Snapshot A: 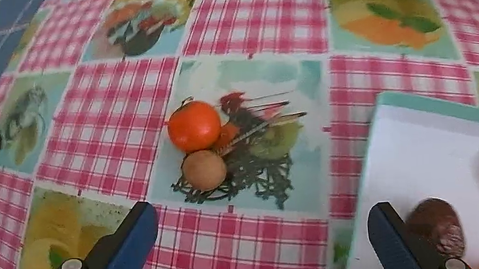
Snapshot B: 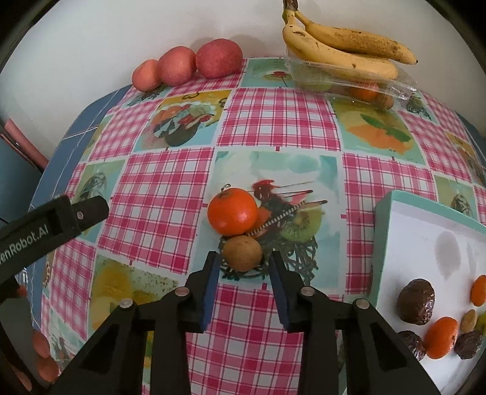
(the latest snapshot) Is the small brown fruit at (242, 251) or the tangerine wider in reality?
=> tangerine
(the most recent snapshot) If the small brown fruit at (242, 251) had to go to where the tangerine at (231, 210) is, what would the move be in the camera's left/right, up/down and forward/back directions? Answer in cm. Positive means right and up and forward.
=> [-0.7, 2.7, 0.4]
